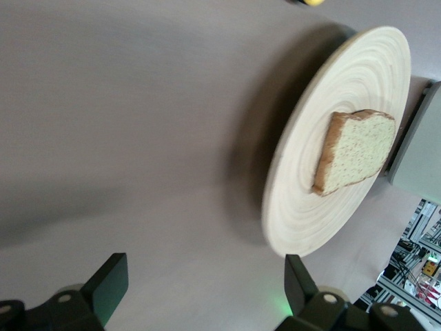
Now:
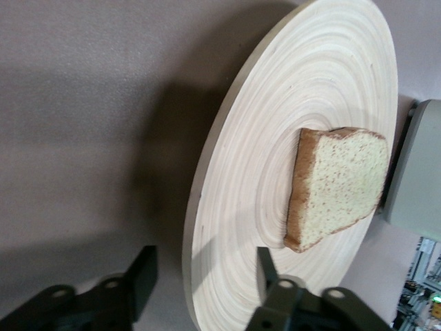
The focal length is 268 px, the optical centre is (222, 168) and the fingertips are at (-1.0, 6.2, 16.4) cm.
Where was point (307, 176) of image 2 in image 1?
[334, 145]
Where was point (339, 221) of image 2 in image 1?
[351, 177]
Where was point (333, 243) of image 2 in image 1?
[345, 193]
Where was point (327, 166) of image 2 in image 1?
[348, 139]
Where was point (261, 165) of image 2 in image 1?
[305, 137]
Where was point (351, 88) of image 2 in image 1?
[373, 82]
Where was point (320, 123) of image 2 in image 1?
[347, 107]
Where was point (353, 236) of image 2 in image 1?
[360, 190]
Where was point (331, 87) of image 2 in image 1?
[358, 83]
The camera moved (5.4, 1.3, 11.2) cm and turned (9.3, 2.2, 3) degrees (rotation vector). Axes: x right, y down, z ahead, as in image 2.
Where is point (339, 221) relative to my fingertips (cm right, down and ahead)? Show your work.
Match in image 1: (351, 177)
Lens distortion: small
Corrected for the turn = (351, 177) rotated by (-9.3, -2.2, -3) degrees = (342, 214)
Shift in y = 214 - 221 = -7 px, too small to triangulate
Depth ~ 28.1 cm
Right of the camera = (x - centre x) * depth / focal length = (339 - 222) * 28.1 / 268 = 12.3 cm
Down from the camera = (y - centre y) * depth / focal length = (221 - 168) * 28.1 / 268 = 5.6 cm
From the fingertips = (right, down, depth) - fingertips = (12.3, 5.6, 28.1) - (-1.0, 6.2, 16.4) = (13.3, -0.6, 11.7) cm
Between the fingers? no
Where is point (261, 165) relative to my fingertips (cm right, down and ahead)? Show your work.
Match in image 1: (305, 137)
Lens distortion: small
Corrected for the turn = (305, 137) rotated by (-9.3, -2.2, -3) degrees = (293, 177)
Shift in x = 293 - 261 = 32 px
Pixels from centre = 293 - 222 = 71 px
Depth = (focal length * move right - pixels from centre * move ahead) / shift = (268 * 5.4 - 71 * 11.2) / 32 = (1447.2 - 795.2) / 32 = 652 / 32 = 20.4 cm
Right of the camera = (x - centre x) * depth / focal length = (261 - 222) * 20.4 / 268 = 3.0 cm
Down from the camera = (y - centre y) * depth / focal length = (165 - 168) * 20.4 / 268 = -0.2 cm
From the fingertips = (right, down, depth) - fingertips = (3.0, -0.2, 20.4) - (-1.0, 6.2, 16.4) = (4.0, -6.4, 4.0) cm
Between the fingers? no
